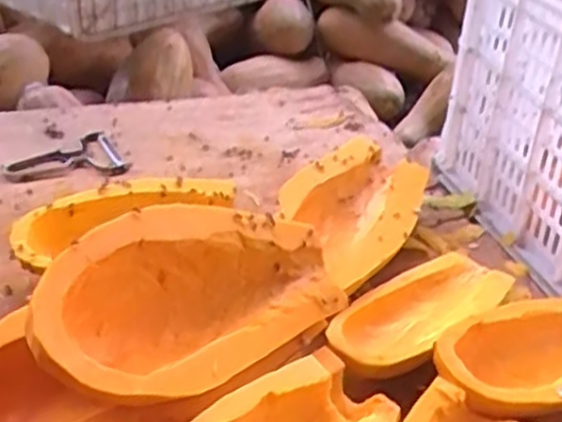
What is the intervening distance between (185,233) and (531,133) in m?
0.439

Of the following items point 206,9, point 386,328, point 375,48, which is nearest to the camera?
point 386,328

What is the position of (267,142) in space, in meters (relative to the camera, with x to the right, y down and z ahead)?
(-0.018, -0.091, 0.988)

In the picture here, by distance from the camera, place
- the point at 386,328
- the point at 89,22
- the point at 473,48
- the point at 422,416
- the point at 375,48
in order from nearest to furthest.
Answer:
the point at 422,416
the point at 386,328
the point at 473,48
the point at 89,22
the point at 375,48

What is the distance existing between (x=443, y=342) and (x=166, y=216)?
0.251 metres

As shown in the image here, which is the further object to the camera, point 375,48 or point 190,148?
point 375,48

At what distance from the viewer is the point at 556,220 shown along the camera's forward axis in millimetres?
774

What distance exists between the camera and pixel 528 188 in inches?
31.78

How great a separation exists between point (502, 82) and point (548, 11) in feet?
0.399

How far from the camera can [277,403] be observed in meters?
0.494

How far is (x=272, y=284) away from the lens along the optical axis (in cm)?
59.8

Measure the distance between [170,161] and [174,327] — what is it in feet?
1.392

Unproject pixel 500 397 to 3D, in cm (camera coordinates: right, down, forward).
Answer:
(17.3, 14.7, 57.9)

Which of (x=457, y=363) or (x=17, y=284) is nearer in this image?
(x=457, y=363)

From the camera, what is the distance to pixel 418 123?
148.0 centimetres

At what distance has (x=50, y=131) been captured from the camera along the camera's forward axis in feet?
3.166

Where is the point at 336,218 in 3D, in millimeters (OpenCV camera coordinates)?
(62, 8, 817)

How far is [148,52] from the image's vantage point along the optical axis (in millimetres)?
1154

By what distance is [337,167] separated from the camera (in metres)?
0.829

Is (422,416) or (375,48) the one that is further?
(375,48)

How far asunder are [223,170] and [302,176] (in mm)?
165

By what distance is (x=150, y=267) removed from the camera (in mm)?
537

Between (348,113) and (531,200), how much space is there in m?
0.331
